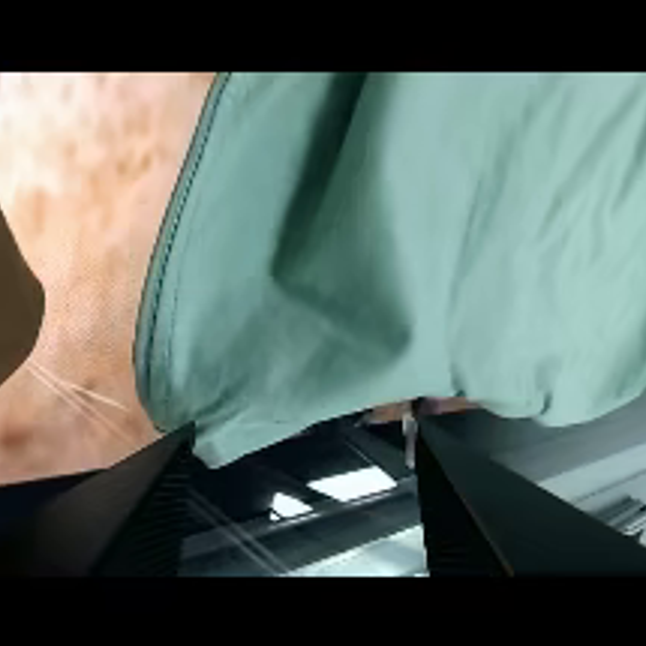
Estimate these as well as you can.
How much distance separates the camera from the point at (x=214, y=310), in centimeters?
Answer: Around 29.3 centimeters.
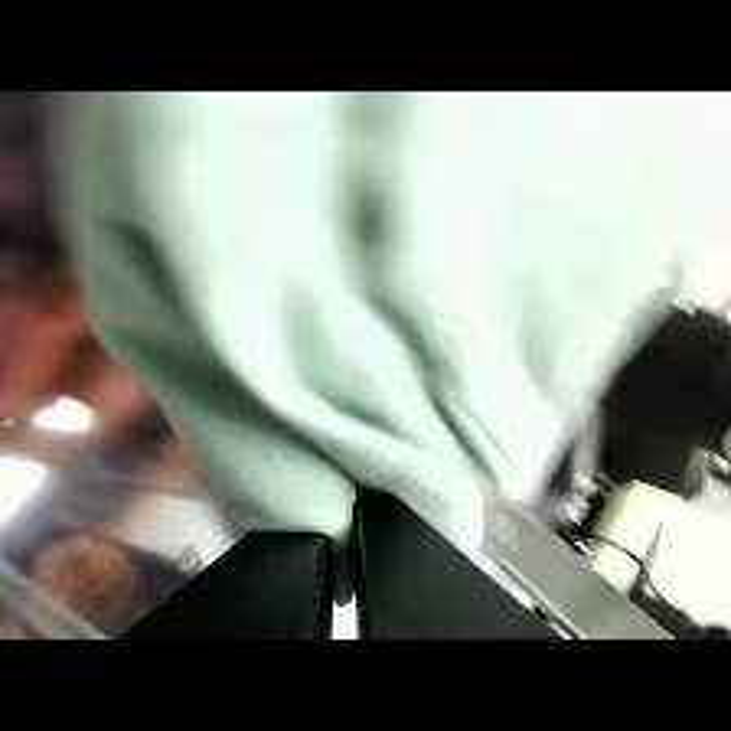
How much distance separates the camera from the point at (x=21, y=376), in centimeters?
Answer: Around 22.6 centimeters.
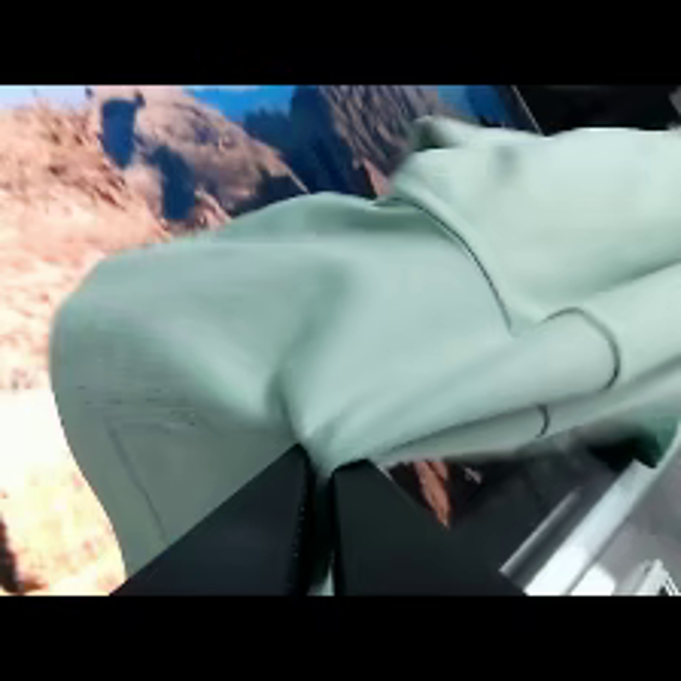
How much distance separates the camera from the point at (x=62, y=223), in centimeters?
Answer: Around 60.5 centimeters.
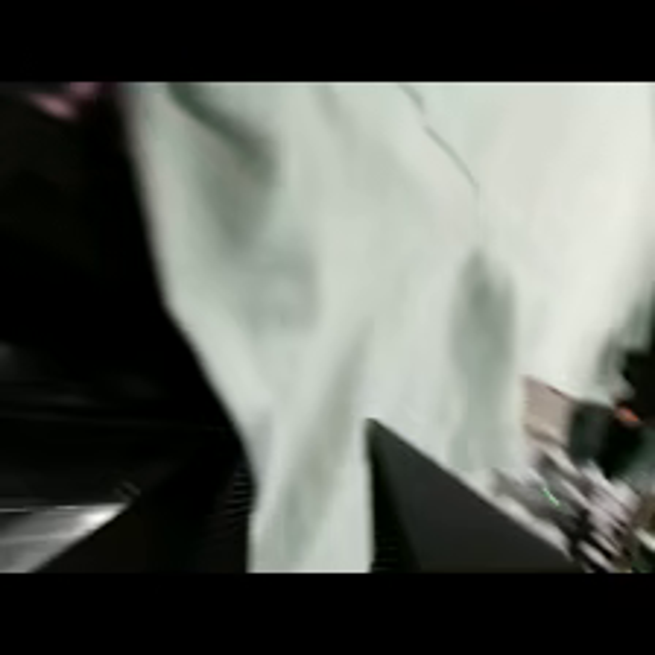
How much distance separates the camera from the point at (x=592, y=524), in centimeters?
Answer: Around 108.2 centimeters.
